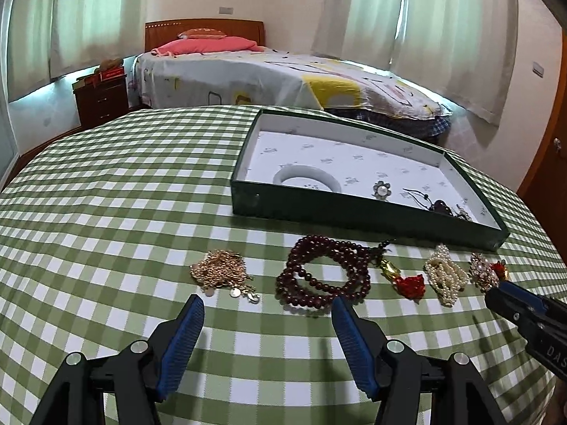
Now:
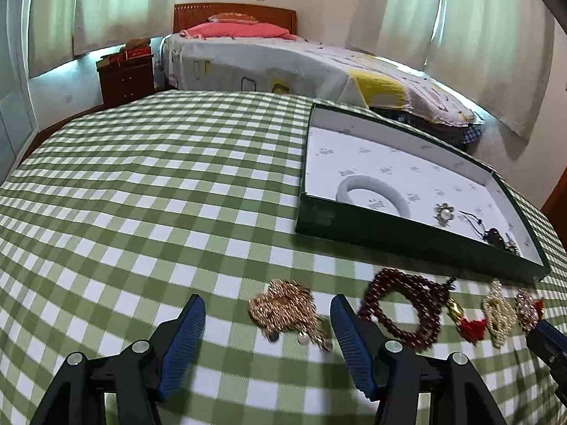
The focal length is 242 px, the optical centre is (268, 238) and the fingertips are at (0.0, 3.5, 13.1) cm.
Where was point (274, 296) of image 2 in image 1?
[211, 260]
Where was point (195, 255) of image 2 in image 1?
[153, 237]
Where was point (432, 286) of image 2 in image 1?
[361, 249]
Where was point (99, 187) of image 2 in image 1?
[80, 195]
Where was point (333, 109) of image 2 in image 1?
[279, 113]
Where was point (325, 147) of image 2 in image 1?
[270, 147]
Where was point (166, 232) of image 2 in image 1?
[132, 223]
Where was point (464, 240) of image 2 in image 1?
[401, 209]
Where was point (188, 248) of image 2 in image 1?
[148, 233]
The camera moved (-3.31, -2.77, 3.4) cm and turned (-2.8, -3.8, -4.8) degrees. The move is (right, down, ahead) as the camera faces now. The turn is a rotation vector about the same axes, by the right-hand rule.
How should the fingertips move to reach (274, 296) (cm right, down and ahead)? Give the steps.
Match in image 1: (211, 260)
Lens distortion: small
Corrected for the turn = (211, 260) rotated by (2.8, 3.8, 4.8) degrees = (227, 244)
Shift in y = 244 - 296 = -52 px
Pixels from centre = 244 - 238 = 6 px
Depth = (focal length * move down - pixels from centre * move ahead) / shift = (242 * (-2.77) - 6 * 3.4) / (-52) = (-670.34 - 20.4) / (-52) = -690.74 / (-52) = 13.3 cm
Right of the camera = (x - centre x) * depth / focal length = (274 - 268) * 13.3 / 242 = 0.3 cm
Down from the camera = (y - centre y) * depth / focal length = (296 - 238) * 13.3 / 242 = 3.2 cm
Offset = (right, down, depth) - fingertips = (0.3, 3.2, 13.3) - (0.0, 3.5, 13.1) = (0.3, -0.3, 0.2) cm
Between the fingers? yes
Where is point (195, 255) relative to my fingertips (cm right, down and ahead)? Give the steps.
Match in image 1: (153, 237)
Lens distortion: small
Corrected for the turn = (153, 237) rotated by (2.8, 3.8, 4.8) degrees = (173, 217)
Shift in y = 217 - 255 = -38 px
Pixels from centre = 217 - 238 = -21 px
Depth = (focal length * move down - pixels from centre * move ahead) / shift = (242 * (-2.77) - (-21) * 3.4) / (-38) = (-670.34 - (-71.4)) / (-38) = -598.94 / (-38) = 15.8 cm
Right of the camera ~ -4.9 cm
Down from the camera ~ 1.2 cm
Offset = (right, down, depth) - fingertips = (-4.9, 1.2, 15.8) - (0.0, 3.5, 13.1) = (-4.9, -2.3, 2.7) cm
Between the fingers? no
